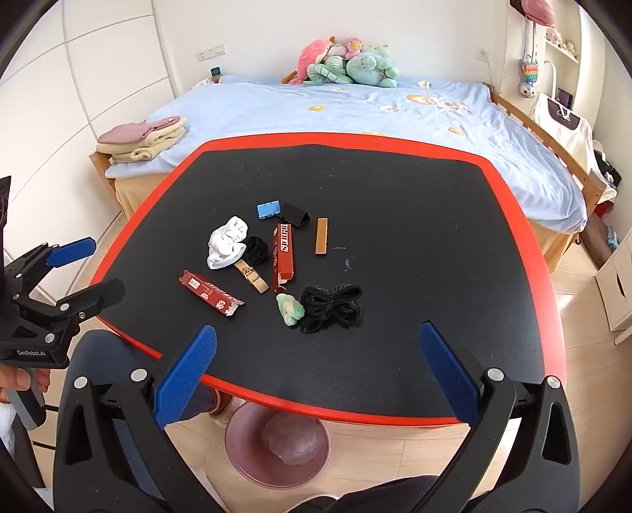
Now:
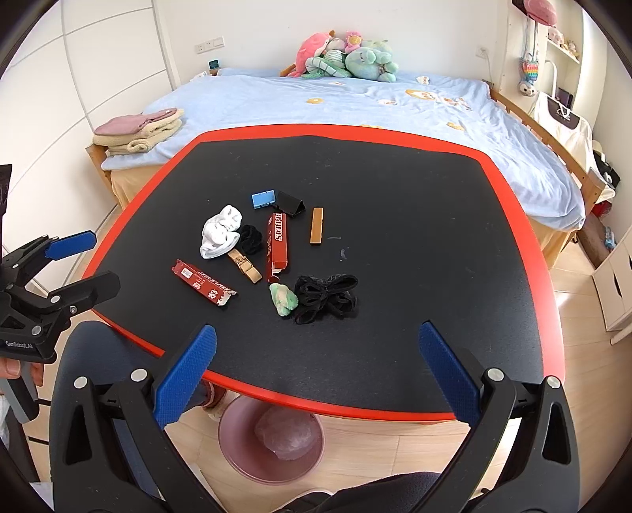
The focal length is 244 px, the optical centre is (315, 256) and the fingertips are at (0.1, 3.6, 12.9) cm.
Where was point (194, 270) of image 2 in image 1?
[202, 280]
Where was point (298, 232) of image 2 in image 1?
[303, 243]
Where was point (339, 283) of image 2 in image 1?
[344, 294]
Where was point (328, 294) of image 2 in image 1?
[334, 304]
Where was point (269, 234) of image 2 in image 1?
[275, 245]
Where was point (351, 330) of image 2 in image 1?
[356, 339]
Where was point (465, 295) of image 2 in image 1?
[467, 302]
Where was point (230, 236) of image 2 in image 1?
[236, 247]
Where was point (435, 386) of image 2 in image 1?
[438, 392]
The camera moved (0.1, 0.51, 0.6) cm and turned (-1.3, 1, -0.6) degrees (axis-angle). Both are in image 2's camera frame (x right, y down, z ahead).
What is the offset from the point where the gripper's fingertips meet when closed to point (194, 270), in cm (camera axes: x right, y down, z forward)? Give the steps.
Same point in image 1: (202, 280)
Lens distortion: small
Without the rotation = (202, 280) rotated by (1.3, -1, 0.6) degrees = (197, 273)
Shift in x = 197 - 194 = 3 px, too small to triangulate
Estimated depth ≈ 25.4 cm
Right of the camera ≈ -13.8 cm
Down from the camera ≈ 1.6 cm
Offset = (right, down, depth) - fingertips = (-13.8, 1.6, 25.4) - (0.1, 3.6, 12.9) = (-13.9, -2.0, 12.5) cm
Would the fingertips close on that exact spot? no
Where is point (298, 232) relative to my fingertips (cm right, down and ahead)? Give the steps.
Same point in image 1: (303, 243)
Lens distortion: small
Without the rotation = (303, 243) rotated by (1.3, -1, 0.6) degrees = (299, 237)
Shift in y = 237 - 232 = 5 px, too small to triangulate
Estimated depth ≈ 29.3 cm
Right of the camera = (x - centre x) * depth / focal length = (298 - 315) * 29.3 / 244 = -2.0 cm
Down from the camera = (y - centre y) * depth / focal length = (232 - 256) * 29.3 / 244 = -2.9 cm
Offset = (right, down, depth) - fingertips = (-2.0, -2.9, 29.3) - (0.1, 3.6, 12.9) = (-2.1, -6.5, 16.4) cm
Would the fingertips close on that exact spot? no
